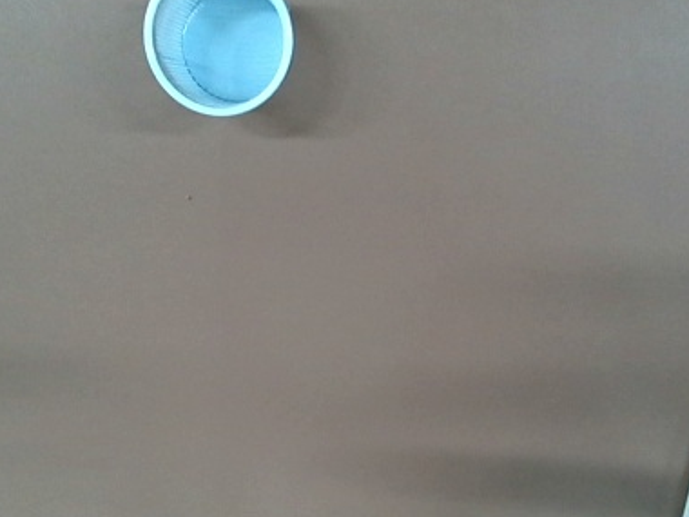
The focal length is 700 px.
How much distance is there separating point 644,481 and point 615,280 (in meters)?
0.20

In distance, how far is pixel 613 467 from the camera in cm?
61.8

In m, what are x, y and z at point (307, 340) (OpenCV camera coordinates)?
(-0.031, 0.069, 0.587)

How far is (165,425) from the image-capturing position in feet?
1.98

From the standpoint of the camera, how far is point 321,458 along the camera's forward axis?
613mm

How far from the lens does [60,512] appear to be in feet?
2.04

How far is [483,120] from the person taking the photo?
549 millimetres

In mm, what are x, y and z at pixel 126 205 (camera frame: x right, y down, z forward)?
(-173, -41, 560)

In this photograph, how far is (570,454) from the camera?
615 mm

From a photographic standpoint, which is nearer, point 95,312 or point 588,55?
point 588,55

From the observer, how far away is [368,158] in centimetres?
55.4

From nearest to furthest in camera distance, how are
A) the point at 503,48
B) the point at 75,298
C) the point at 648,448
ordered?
the point at 503,48
the point at 75,298
the point at 648,448

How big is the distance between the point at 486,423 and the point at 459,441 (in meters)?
0.03

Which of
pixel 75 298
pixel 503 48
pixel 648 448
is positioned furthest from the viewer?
pixel 648 448

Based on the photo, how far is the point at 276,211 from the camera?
1.845 feet

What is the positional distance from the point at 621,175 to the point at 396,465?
307 millimetres

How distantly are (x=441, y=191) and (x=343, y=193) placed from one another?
0.08 m

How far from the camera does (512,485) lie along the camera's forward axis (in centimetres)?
62.2

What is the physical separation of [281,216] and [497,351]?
21.3 cm

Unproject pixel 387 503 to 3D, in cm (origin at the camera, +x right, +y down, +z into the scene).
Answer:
(3.9, 22.4, 62.4)

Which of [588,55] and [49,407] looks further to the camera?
[49,407]

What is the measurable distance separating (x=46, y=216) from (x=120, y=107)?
0.11 meters
